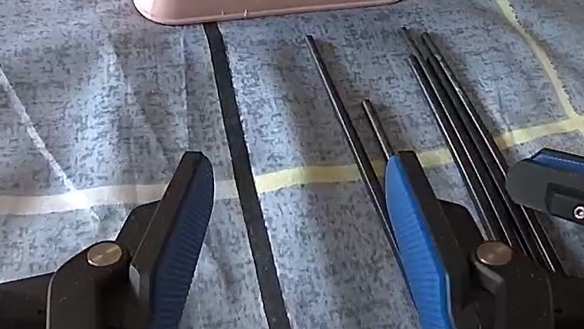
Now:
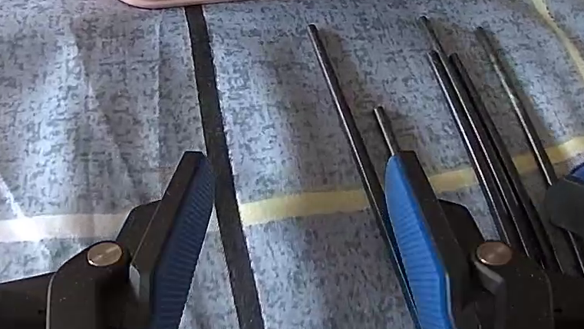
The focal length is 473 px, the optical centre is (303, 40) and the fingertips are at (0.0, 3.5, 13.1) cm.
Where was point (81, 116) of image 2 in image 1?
[122, 109]
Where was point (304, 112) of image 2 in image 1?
[304, 104]
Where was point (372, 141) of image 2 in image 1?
[362, 126]
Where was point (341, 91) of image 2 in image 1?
[334, 88]
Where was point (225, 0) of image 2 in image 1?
[236, 17]
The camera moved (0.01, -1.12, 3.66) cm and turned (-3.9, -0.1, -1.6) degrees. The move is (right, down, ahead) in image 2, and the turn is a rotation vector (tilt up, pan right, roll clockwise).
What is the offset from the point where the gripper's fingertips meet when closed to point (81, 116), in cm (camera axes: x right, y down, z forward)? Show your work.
Same point in image 1: (122, 109)
Lens distortion: significant, but it mostly cancels in the depth
Corrected for the turn = (122, 109) rotated by (3.9, 0.1, 1.6) degrees = (123, 71)
Parallax in y = 71 - 116 = -45 px
Pixels from centre = 71 - 40 = 31 px
Depth = (focal length * move down - pixels from centre * move ahead) / parallax = (473 * (-1.12) - 31 * 3.66) / (-45) = (-529.76 - 113.46) / (-45) = -643.22 / (-45) = 14.3 cm
Right of the camera: about -7.3 cm
Down from the camera: about 2.5 cm
Offset = (right, down, depth) - fingertips = (-7.3, 2.5, 14.3) - (0.0, 3.5, 13.1) = (-7.3, -1.0, 1.2) cm
Is that point where the fingertips would close? no
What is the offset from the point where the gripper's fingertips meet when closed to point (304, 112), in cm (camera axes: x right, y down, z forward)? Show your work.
Same point in image 1: (304, 104)
Lens distortion: small
Corrected for the turn = (304, 104) rotated by (3.9, 0.1, 1.6) degrees = (303, 71)
Parallax in y = 71 - 112 = -41 px
Pixels from centre = 71 - 40 = 31 px
Depth = (focal length * move down - pixels from centre * move ahead) / parallax = (473 * (-1.12) - 31 * 3.66) / (-41) = (-529.76 - 113.46) / (-41) = -643.22 / (-41) = 15.7 cm
Right of the camera = (x - centre x) * depth / focal length = (304 - 303) * 15.7 / 473 = 0.0 cm
Down from the camera = (y - centre y) * depth / focal length = (112 - 40) * 15.7 / 473 = 2.4 cm
Offset = (right, down, depth) - fingertips = (0.0, 2.4, 15.7) - (0.0, 3.5, 13.1) = (0.0, -1.1, 2.6) cm
Is that point where the fingertips would close? no
